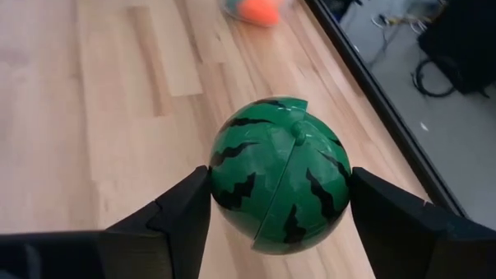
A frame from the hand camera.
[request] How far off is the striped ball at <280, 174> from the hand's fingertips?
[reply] 0.021 metres
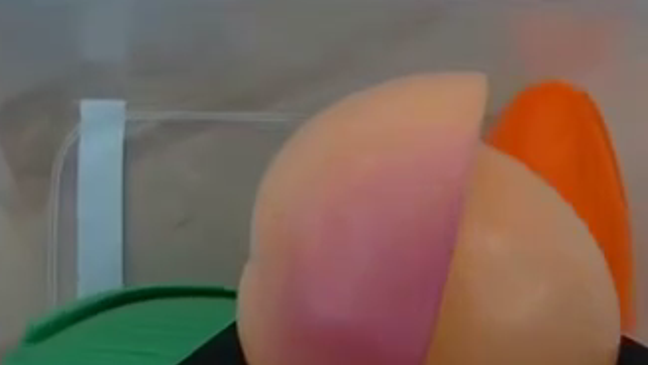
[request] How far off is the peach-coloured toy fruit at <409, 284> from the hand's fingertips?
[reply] 0.038 metres
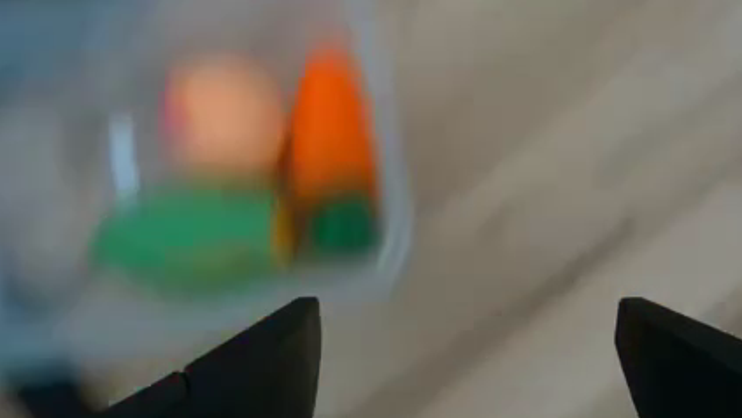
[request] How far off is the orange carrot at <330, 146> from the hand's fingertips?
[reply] 0.145 metres
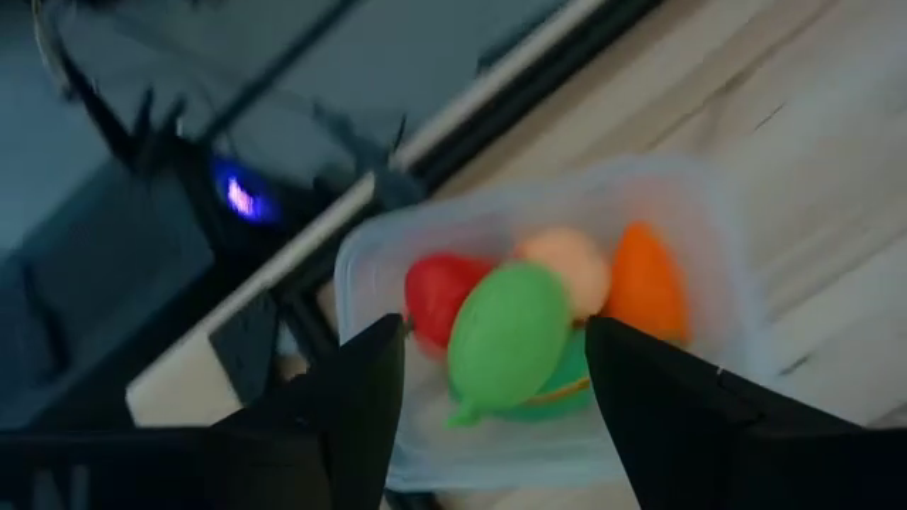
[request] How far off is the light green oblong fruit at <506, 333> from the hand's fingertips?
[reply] 0.089 metres
